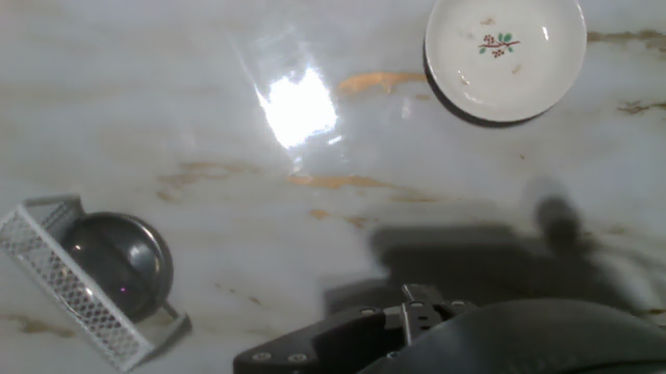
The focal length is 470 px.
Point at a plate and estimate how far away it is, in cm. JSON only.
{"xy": [506, 54], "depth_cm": 31.5}
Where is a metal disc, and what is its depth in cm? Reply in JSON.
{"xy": [118, 264], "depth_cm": 32.6}
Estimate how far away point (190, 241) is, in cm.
33.0
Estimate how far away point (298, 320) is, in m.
0.333
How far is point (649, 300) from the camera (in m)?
0.332
